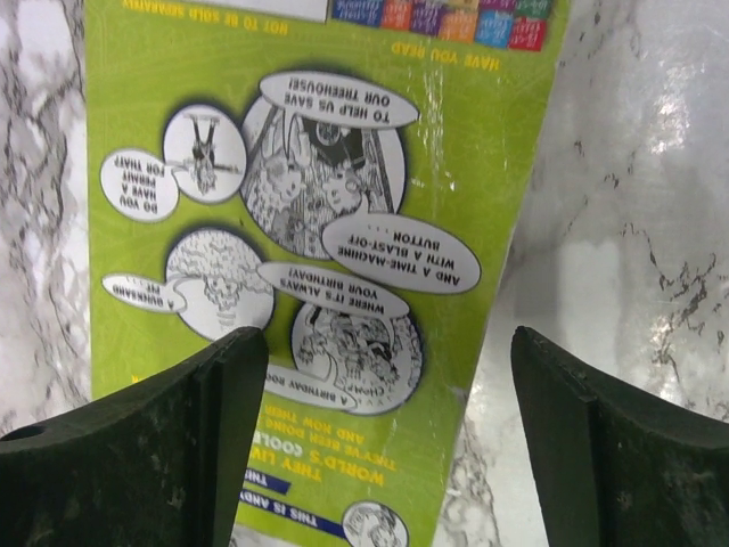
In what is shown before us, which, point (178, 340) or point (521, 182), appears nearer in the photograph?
point (521, 182)

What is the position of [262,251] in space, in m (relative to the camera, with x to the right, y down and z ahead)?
(-0.029, -0.006, 0.147)

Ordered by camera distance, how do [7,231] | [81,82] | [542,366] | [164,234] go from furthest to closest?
[7,231], [81,82], [164,234], [542,366]

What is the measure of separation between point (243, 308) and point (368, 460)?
6.1 cm

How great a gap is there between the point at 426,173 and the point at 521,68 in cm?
3.3

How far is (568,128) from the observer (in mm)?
138

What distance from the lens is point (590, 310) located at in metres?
0.15

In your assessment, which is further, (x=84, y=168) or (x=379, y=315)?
(x=84, y=168)

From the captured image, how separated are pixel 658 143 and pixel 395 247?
0.262 feet

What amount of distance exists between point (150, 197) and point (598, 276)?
5.42 inches

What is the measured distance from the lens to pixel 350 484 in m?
0.16

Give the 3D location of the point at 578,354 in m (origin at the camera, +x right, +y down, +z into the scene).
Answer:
(0.069, 0.026, 0.155)

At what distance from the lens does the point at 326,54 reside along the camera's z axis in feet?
0.41

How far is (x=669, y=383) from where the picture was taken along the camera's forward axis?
0.15 meters

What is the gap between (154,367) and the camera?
0.17m

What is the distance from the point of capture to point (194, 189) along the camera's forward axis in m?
0.15

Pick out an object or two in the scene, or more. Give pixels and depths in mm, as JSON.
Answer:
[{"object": "green cover", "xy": [306, 228], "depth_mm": 140}]

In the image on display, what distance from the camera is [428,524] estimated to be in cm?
15.3
